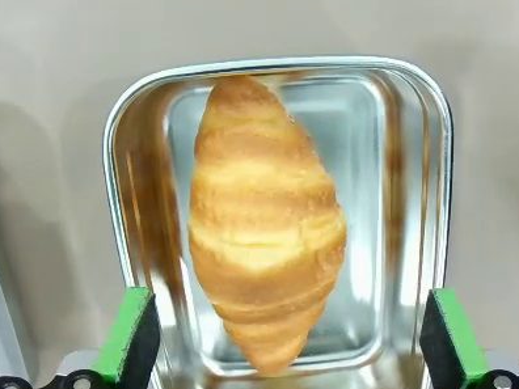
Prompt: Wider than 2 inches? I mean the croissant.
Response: yes

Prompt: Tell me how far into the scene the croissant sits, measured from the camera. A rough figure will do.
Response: ~7 inches

